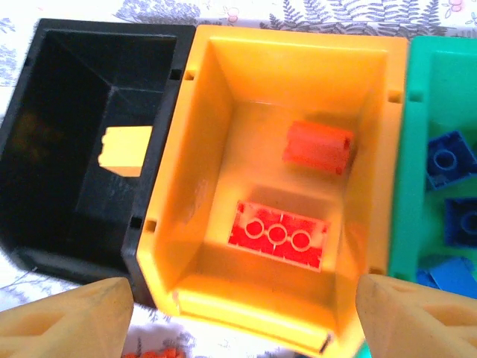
Operator: Were the photo reflected across its vertical midline, where would the smooth-sided blue brick at <451, 159> end up, left or right?
Robot: left
Operator: Pushing it away from the image centre, which direction does the black rectangular plastic bin at <93, 76> go: left or right?
Robot: left
Operator: To slip past the black rectangular plastic bin at <93, 76> without contact, should the gripper travel along the left or right part of the frame?
Robot: right
